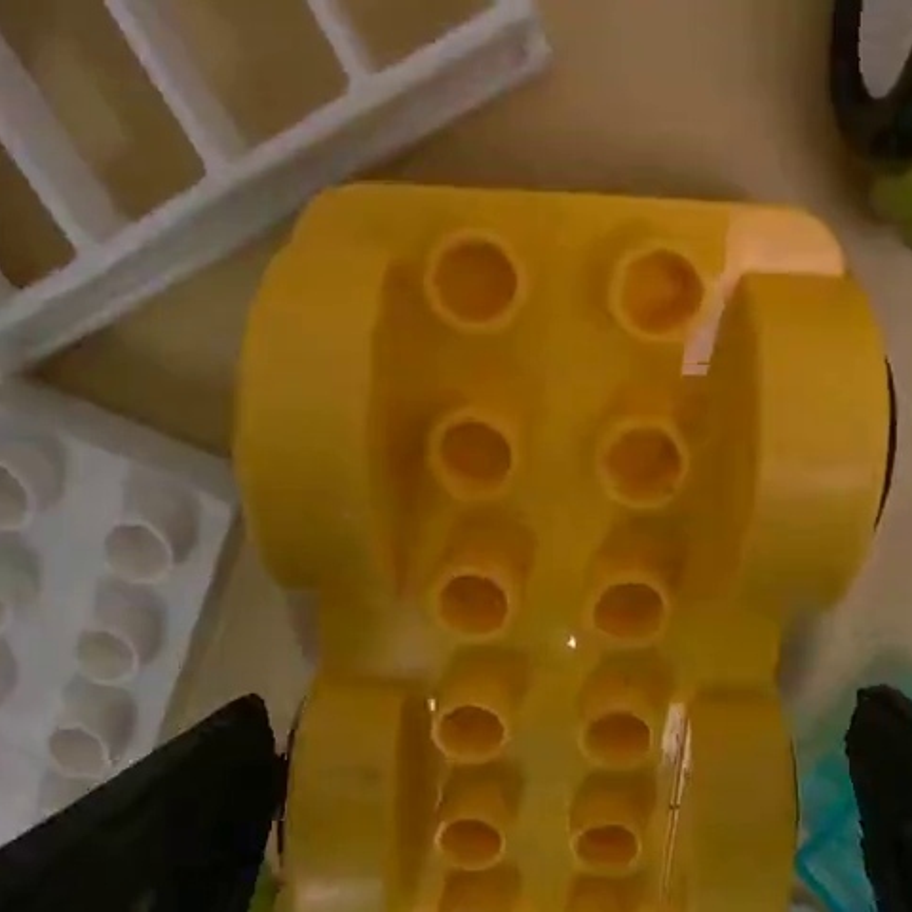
Input: After rotating the photo 90 degrees counterclockwise, is the translucent teal brick seen at <835, 850> higher or lower than the yellow LEGO car chassis seen at <546, 477>?
Output: Higher.
Input: If a point cloud filter discards everything beyond a cutoff distance, which of the translucent teal brick seen at <835, 850> or the yellow LEGO car chassis seen at <546, 477> could survive while the other is cut?
Output: The yellow LEGO car chassis.
Input: Turned a quarter turn clockwise, would the translucent teal brick seen at <835, 850> sit above the yellow LEGO car chassis seen at <546, 477> in the picture?
Output: No.
Input: Someone ordered these by distance from the lens, farthest first: the yellow LEGO car chassis seen at <546, 477>, then the translucent teal brick seen at <835, 850>. Is that correct or wrong?
Output: Wrong.
